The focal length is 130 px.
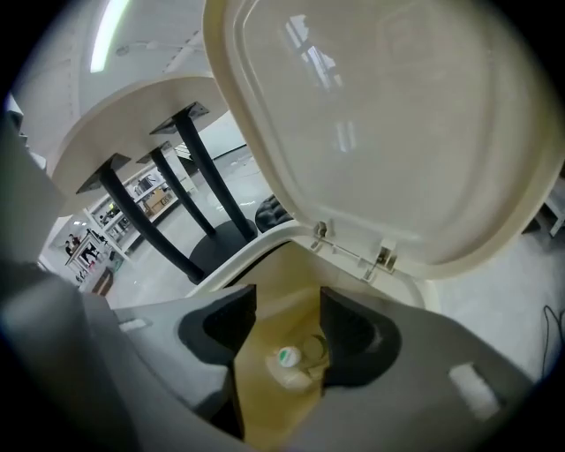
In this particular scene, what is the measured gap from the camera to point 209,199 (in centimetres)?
174.0

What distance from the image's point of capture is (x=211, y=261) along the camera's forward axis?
71.9 cm

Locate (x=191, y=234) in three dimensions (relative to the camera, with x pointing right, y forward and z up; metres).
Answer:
(-0.943, 1.151, -0.108)

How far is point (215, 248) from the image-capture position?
0.80 meters

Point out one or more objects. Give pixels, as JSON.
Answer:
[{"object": "trash", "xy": [288, 361]}]

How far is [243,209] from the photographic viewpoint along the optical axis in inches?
42.41

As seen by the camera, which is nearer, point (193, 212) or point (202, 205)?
point (193, 212)

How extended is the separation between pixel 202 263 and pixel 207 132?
512.2 cm

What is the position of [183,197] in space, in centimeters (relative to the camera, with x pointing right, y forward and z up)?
(-62.1, 67.7, 15.6)

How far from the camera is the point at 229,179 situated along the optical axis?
208.9 cm

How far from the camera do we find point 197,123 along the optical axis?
58.8 cm

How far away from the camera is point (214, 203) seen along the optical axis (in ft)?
5.00

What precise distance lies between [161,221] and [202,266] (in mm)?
2195

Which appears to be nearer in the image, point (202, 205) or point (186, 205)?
point (186, 205)

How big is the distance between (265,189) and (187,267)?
0.92 m

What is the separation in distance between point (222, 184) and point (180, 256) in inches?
15.85

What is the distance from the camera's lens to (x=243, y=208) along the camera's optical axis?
1.09 m
